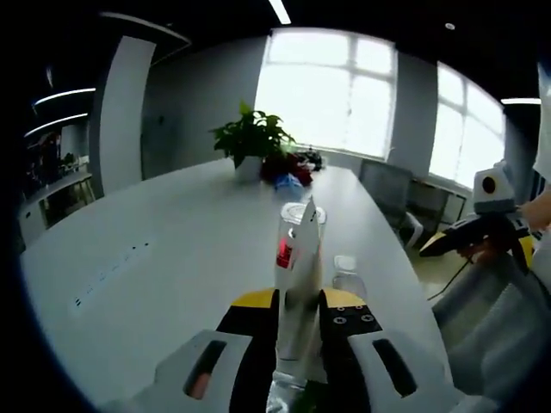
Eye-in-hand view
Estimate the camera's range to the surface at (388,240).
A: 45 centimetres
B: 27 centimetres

A: 45 centimetres

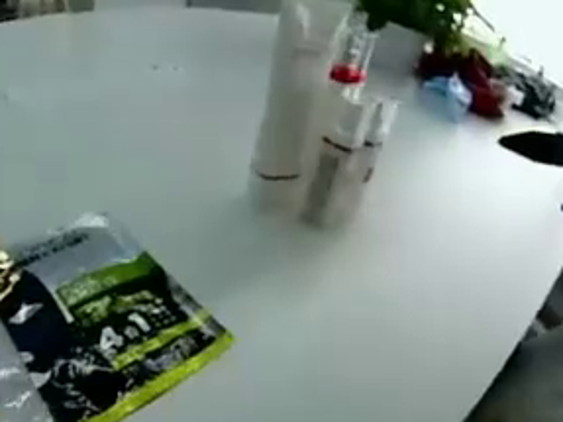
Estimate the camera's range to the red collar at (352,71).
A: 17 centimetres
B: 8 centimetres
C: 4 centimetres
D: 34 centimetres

D: 34 centimetres

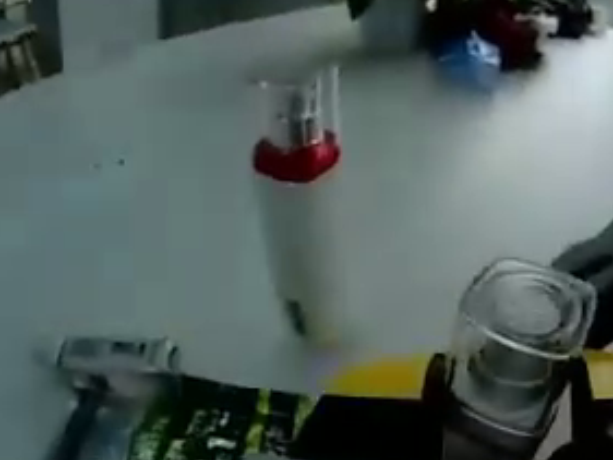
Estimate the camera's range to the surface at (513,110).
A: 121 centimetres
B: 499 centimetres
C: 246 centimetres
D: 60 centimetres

D: 60 centimetres

